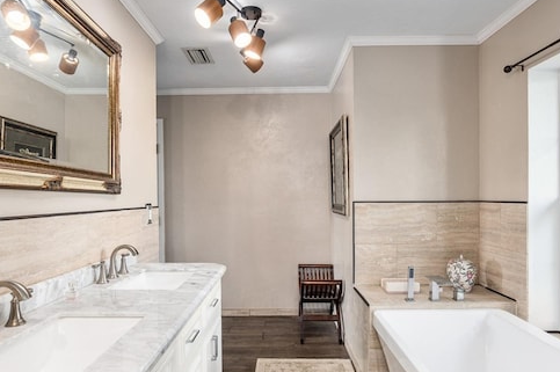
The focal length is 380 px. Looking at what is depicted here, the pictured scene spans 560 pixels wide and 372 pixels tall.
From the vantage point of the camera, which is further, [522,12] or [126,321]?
[522,12]

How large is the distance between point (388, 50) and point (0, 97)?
8.42ft

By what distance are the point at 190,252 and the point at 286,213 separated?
1.14 metres

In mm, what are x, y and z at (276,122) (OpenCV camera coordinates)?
(-41, -698, 4182)

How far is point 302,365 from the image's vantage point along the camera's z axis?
2895 millimetres

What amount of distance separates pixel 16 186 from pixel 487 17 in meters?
2.94

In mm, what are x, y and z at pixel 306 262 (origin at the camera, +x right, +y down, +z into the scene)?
(292, 850, 4133)

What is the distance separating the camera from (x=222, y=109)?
4173 millimetres

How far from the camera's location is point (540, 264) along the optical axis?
233 cm

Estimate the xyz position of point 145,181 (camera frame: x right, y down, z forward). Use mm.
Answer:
(-915, -29, 2555)

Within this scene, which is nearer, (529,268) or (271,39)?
(529,268)

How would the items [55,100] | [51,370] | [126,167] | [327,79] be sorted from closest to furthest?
[51,370] → [55,100] → [126,167] → [327,79]

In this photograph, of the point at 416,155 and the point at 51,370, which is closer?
the point at 51,370

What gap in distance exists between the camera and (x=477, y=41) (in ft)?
9.66

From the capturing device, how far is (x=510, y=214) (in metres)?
2.52

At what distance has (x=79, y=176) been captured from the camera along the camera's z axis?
170 centimetres

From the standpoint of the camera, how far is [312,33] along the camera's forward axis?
2841mm

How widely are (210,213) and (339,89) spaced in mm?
1881

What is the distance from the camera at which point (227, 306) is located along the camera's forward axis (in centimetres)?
408

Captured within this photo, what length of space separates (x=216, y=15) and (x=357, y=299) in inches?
83.5

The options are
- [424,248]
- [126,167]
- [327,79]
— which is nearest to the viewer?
[126,167]

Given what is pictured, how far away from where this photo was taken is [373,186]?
9.55 feet

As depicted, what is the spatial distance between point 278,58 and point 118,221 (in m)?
1.99
